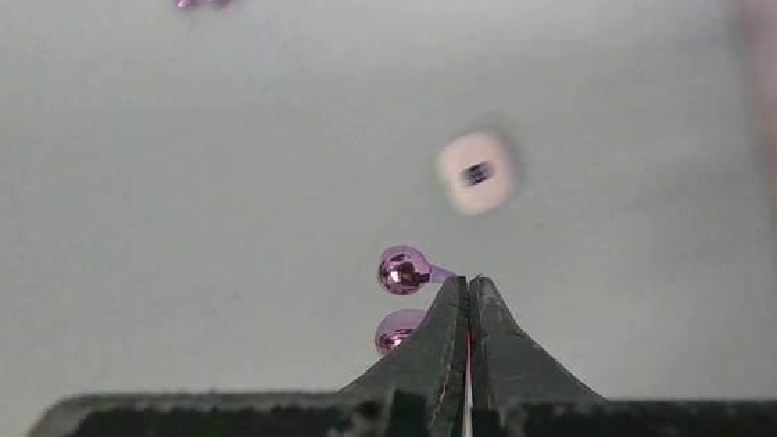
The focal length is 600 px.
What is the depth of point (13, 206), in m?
0.312
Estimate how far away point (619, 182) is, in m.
0.483
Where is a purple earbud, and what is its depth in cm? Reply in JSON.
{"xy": [407, 269], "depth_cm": 14.4}
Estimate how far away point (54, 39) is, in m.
0.324
